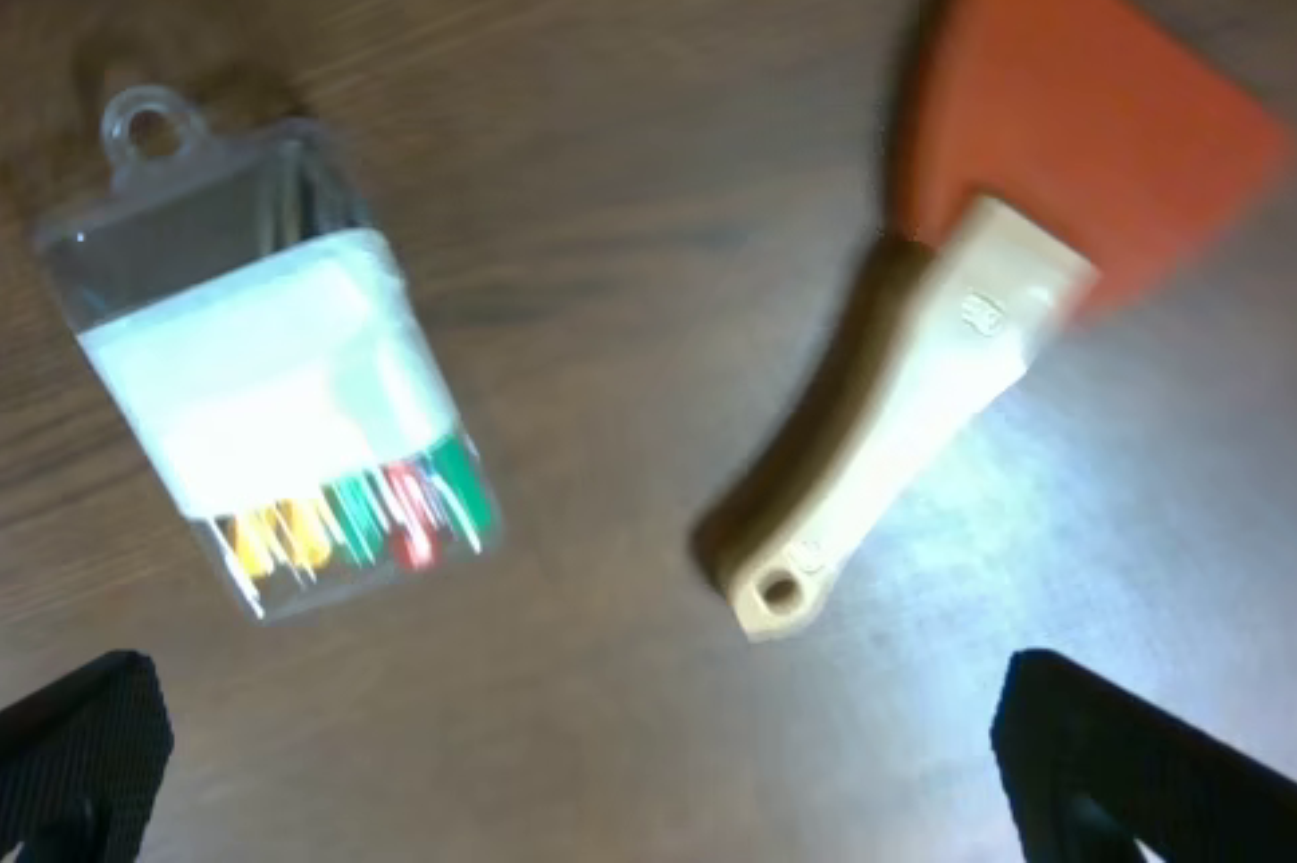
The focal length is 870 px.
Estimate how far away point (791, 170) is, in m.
0.215
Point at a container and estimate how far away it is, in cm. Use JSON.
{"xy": [229, 282], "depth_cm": 18.5}
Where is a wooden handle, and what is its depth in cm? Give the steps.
Pixel: (1000, 288)
Endpoints: (751, 637), (1041, 231)
Size in the image = sqrt((1041 - 751)^2 + (637 - 231)^2) = 499 px
Physical size: about 12.8 cm
Distance from the camera = focal length * physical size / size in the image = 870 * 12.8 / 499 = 22.3 cm
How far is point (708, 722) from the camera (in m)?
0.269
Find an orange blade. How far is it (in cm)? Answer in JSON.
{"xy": [1078, 121], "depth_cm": 20.6}
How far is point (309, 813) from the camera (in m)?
0.270
